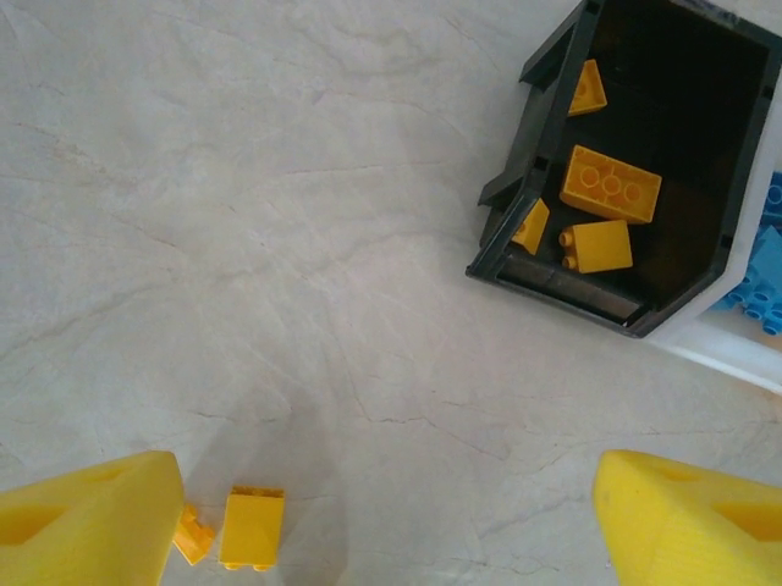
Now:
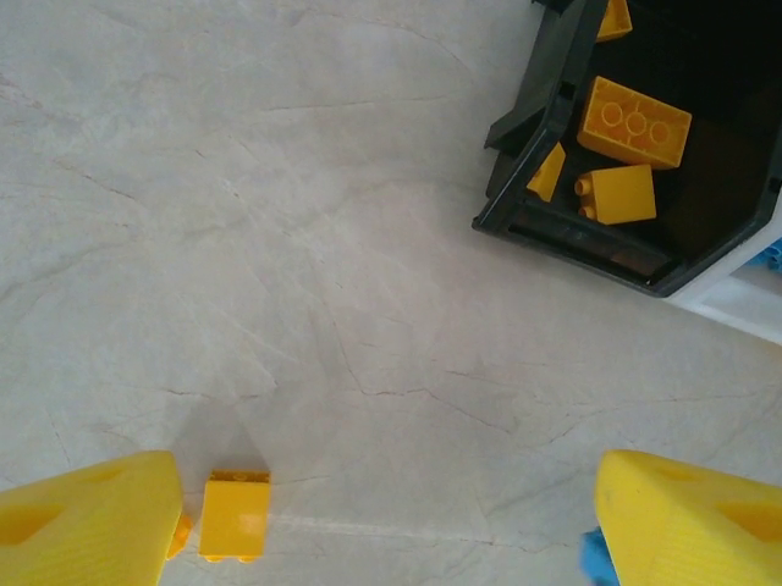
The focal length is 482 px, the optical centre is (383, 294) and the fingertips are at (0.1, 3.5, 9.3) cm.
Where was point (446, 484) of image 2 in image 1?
[443, 506]
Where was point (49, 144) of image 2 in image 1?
[110, 202]
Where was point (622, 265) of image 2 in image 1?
[601, 309]
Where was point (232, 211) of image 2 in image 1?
[259, 258]
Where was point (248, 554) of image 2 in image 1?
[262, 563]
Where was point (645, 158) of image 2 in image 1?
[620, 214]
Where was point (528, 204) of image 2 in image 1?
[511, 256]
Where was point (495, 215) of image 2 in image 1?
[484, 264]
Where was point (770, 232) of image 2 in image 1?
[726, 281]
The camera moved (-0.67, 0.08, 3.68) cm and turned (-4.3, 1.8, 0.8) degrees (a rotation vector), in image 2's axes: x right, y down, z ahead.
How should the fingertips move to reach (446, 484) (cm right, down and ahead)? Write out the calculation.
Same point in image 1: (443, 506)
Lens distortion: small
Without the rotation = (443, 506) rotated by (4.3, -1.8, -0.8) degrees = (429, 463)
Shift in y = 463 - 484 = -21 px
Pixels from centre = 463 - 294 = 169 px
Depth = (focal length · move down - pixels from centre · move ahead) / shift = (482 · 0.08 - 169 · 3.68) / (-21) = (38.56 - 621.92) / (-21) = -583.36 / (-21) = 27.8 cm
Right of the camera = (x - centre x) · depth / focal length = (446 - 383) · 27.8 / 482 = 3.6 cm
Down from the camera = (y - centre y) · depth / focal length = (484 - 294) · 27.8 / 482 = 11.0 cm
From the fingertips = (right, down, depth) - fingertips = (3.6, 11.0, 27.8) - (0.1, 3.5, 9.3) = (3.5, 7.5, 18.5) cm
Is that point where the fingertips would close? no
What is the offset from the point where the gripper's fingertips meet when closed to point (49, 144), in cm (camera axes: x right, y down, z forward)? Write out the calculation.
Same point in image 1: (110, 202)
Lens distortion: small
Without the rotation = (110, 202) rotated by (4.3, -1.8, -0.8) degrees = (83, 166)
Shift in x = 83 - 49 = 34 px
Pixels from centre = 83 - 383 = -300 px
Depth = (focal length · move right - pixels from centre · move ahead) / shift = (482 · (-0.67) - (-300) · 3.68) / 34 = (-322.94 - (-1104)) / 34 = 781.06 / 34 = 23.0 cm
Right of the camera ≈ -16.2 cm
Down from the camera ≈ -7.2 cm
From the fingertips = (right, down, depth) - fingertips = (-16.2, -7.2, 23.0) - (0.1, 3.5, 9.3) = (-16.3, -10.7, 13.7) cm
Is that point where the fingertips would close? no
